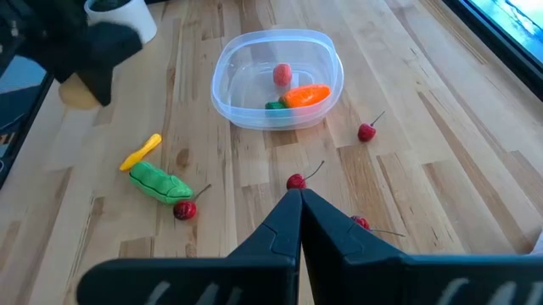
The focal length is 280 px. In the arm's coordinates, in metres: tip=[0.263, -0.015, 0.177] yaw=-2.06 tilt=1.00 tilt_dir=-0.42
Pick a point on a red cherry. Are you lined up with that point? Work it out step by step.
Red cherry: at (185, 207)
Where the gripper would land if lowered straight down: (308, 292)
Error right in the image ≈ -0.133 m
Error up in the image ≈ 0.088 m
Image right, in the arm's axes = (cos(yaw), sin(yaw)) = (cos(-2.06), sin(-2.06)) = (-0.470, -0.883)
Image up, in the arm's axes = (-sin(yaw), cos(yaw)) = (0.883, -0.470)
Move = error right × image right + error up × image up = -0.133 × (-0.470, -0.883) + 0.088 × (0.883, -0.470) = (0.140, 0.076) m
Goal = tip + move = (0.263, -0.015) + (0.140, 0.076) = (0.403, 0.061) m
Length of the move = √(0.140² + 0.076²) = 0.159 m
Lined up (within 0.02 m)? 0.159 ≥ 0.02, so no
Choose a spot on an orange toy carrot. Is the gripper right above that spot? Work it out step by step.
Orange toy carrot: at (308, 94)
Where the gripper would land if lowered straight down: (308, 292)
Error right in the image ≈ 0.016 m
Error up in the image ≈ 0.227 m
Image right, in the arm's axes = (cos(yaw), sin(yaw)) = (cos(-2.06), sin(-2.06)) = (-0.470, -0.883)
Image up, in the arm's axes = (-sin(yaw), cos(yaw)) = (0.883, -0.470)
Move = error right × image right + error up × image up = 0.016 × (-0.470, -0.883) + 0.227 × (0.883, -0.470) = (0.193, -0.121) m
Goal = tip + move = (0.263, -0.015) + (0.193, -0.121) = (0.456, -0.136) m
Length of the move = √(0.193² + (-0.121)²) = 0.228 m
Lined up (within 0.02 m)? 0.228 ≥ 0.02, so no
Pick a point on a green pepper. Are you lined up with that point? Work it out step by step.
Green pepper: at (159, 185)
Where the gripper would land if lowered straight down: (308, 292)
Error right in the image ≈ -0.163 m
Error up in the image ≈ 0.109 m
Image right, in the arm's axes = (cos(yaw), sin(yaw)) = (cos(-2.06), sin(-2.06)) = (-0.470, -0.883)
Image up, in the arm's axes = (-sin(yaw), cos(yaw)) = (0.883, -0.470)
Move = error right × image right + error up × image up = -0.163 × (-0.470, -0.883) + 0.109 × (0.883, -0.470) = (0.173, 0.093) m
Goal = tip + move = (0.263, -0.015) + (0.173, 0.093) = (0.436, 0.078) m
Length of the move = √(0.173² + 0.093²) = 0.196 m
Lined up (within 0.02 m)? 0.196 ≥ 0.02, so no
